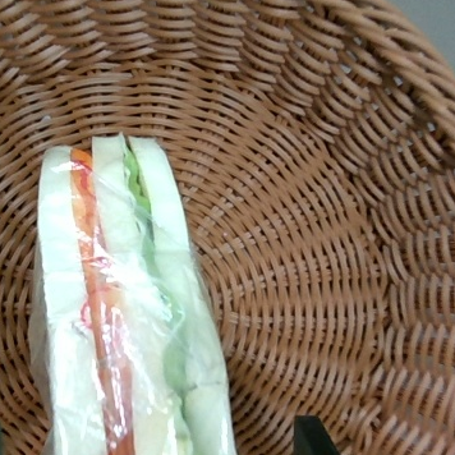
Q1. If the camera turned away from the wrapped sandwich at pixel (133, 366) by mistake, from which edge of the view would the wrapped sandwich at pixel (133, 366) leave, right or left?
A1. left

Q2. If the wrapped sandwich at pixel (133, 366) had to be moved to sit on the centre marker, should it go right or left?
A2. right

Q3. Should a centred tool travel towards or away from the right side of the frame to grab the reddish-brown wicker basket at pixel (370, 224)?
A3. towards

